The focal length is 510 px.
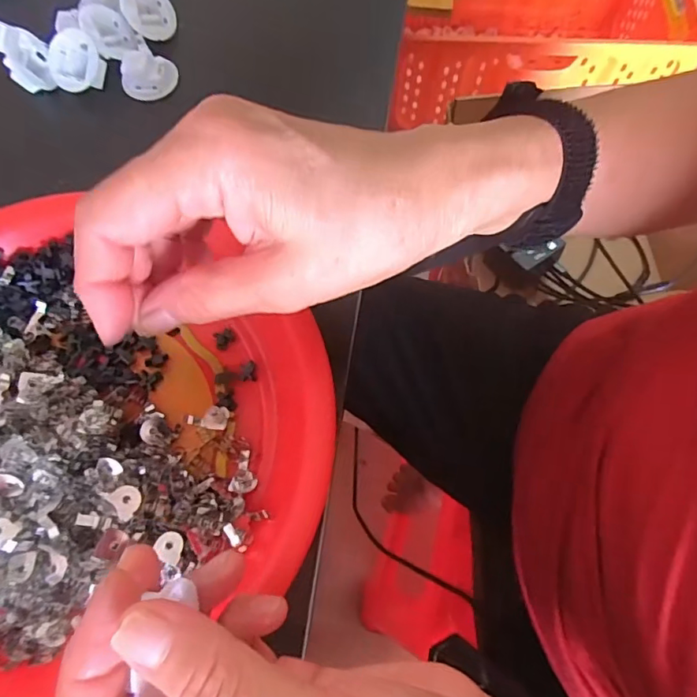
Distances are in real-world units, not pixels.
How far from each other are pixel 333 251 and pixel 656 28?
4.641 ft

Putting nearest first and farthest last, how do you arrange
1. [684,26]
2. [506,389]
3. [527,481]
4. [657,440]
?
[657,440], [527,481], [506,389], [684,26]

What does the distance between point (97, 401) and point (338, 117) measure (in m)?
0.480

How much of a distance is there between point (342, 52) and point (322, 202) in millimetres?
461

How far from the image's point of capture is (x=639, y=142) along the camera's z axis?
227 mm

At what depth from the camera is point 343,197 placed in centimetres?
15.6

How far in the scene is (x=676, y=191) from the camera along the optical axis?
9.71 inches

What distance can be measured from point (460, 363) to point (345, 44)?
13.65 inches

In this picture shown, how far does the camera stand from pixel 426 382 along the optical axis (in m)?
0.460

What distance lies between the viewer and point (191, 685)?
0.124 metres

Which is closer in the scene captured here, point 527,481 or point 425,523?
point 527,481

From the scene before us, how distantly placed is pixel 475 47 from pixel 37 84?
854 millimetres

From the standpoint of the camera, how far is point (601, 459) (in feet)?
0.930

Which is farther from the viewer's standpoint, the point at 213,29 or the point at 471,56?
the point at 471,56

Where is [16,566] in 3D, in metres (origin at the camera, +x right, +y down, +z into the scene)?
(-0.132, 0.087, 0.204)

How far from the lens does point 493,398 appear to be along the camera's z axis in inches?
17.90

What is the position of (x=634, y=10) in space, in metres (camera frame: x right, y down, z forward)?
(0.660, -0.780, 1.182)

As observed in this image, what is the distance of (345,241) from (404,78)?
3.251ft

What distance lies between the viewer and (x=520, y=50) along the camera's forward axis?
0.941m

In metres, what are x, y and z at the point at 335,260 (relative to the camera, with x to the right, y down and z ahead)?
(-0.004, -0.028, 0.163)

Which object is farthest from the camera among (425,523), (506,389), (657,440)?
(425,523)

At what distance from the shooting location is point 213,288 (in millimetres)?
176

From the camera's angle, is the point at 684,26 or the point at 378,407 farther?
the point at 684,26
